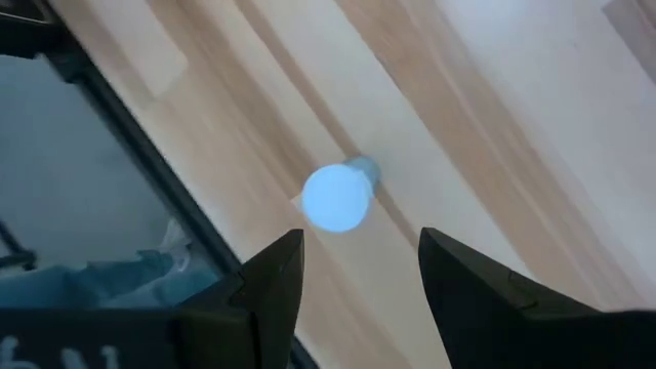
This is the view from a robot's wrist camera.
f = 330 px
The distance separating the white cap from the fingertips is 2.2 cm.
